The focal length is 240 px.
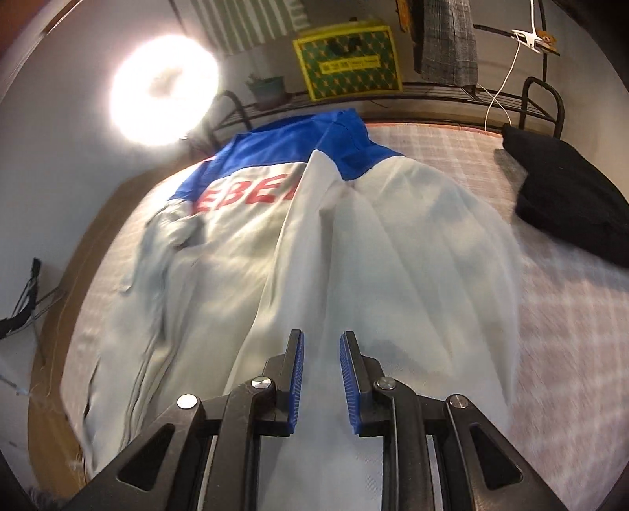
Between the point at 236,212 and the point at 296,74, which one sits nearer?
the point at 236,212

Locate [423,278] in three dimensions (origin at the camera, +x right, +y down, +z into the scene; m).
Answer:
(0.078, 0.005, 0.160)

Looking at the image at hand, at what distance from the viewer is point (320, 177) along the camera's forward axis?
21.6cm

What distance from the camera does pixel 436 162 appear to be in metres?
0.256

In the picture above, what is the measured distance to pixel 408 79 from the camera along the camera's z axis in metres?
0.658

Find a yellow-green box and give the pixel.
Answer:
(350,63)

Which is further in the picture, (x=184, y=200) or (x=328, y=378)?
(x=184, y=200)

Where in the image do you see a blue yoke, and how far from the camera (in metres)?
(299, 146), 0.318 metres

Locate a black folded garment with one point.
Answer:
(570, 204)

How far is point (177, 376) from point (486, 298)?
0.255 m

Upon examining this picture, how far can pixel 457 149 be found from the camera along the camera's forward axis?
26.5 cm

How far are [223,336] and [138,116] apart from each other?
610 mm

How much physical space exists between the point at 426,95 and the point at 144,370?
41.19 inches

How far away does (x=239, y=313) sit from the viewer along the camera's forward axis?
0.634 ft

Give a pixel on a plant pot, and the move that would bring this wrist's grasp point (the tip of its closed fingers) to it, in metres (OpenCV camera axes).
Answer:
(269, 89), offset (-0.179, -0.776, 0.632)

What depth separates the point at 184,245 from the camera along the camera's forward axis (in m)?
0.243

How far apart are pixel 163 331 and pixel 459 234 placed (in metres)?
0.282

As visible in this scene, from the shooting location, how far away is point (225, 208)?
0.281m

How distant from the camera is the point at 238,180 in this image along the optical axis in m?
0.311

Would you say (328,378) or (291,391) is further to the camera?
(328,378)

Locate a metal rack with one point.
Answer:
(433, 89)

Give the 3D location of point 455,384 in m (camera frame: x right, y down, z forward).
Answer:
(0.087, 0.069, 0.119)

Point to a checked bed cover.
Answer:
[558,338]
